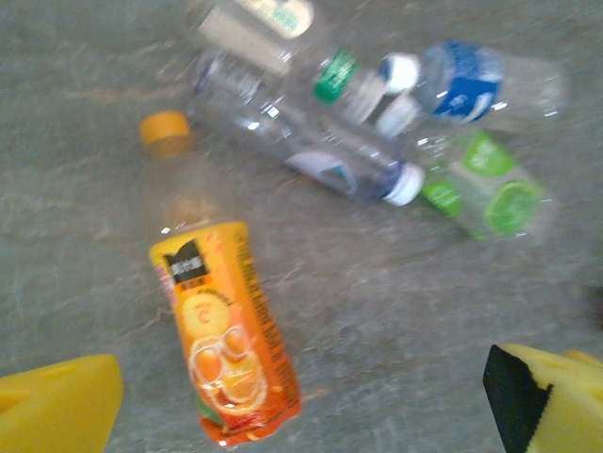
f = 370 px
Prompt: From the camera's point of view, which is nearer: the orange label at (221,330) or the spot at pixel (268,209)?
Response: orange label at (221,330)

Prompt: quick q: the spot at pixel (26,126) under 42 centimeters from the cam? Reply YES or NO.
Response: YES

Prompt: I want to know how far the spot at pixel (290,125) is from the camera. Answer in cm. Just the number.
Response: 24.7

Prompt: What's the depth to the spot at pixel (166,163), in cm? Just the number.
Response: 22.9

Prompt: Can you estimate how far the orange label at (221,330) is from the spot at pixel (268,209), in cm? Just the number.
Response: 11.1

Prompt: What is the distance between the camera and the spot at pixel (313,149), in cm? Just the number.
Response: 25.3

